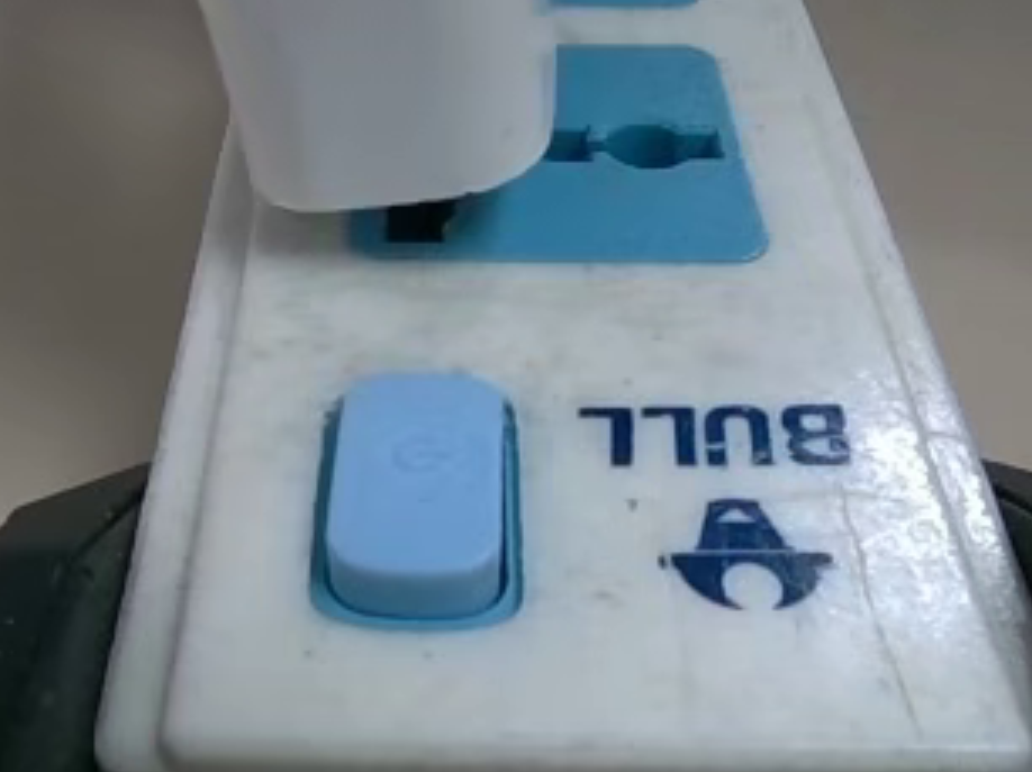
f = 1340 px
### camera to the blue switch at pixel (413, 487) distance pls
3.2 inches

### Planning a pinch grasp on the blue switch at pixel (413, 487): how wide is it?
0.5 inches

